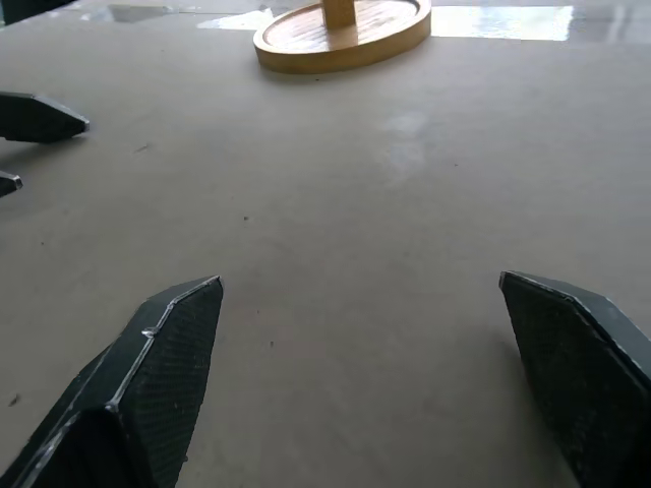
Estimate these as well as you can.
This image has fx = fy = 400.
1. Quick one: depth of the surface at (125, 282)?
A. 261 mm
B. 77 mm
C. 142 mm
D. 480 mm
C
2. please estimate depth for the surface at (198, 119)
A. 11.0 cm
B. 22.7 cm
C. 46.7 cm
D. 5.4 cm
B
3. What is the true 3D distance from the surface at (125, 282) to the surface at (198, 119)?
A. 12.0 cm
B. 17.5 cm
A
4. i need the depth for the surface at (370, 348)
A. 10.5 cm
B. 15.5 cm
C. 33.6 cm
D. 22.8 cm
A
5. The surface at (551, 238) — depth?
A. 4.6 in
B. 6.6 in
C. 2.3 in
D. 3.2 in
A
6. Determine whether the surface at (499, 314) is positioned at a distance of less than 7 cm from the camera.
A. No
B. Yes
A
